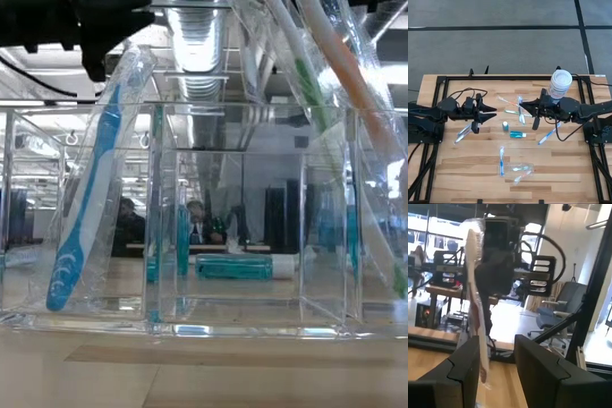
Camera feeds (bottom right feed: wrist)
### What's the depth to the spot at pixel <546, 325>? A rough figure will do.
Approx. 2.52 m.

### Could you estimate how far the spot at pixel <584, 307> is from the camera? A rough figure will do.
Approx. 0.66 m.

### I'd like to know the distance between the spot at pixel <584, 307> and the spot at pixel <546, 356>. A rough figure will do.
Approx. 0.63 m.

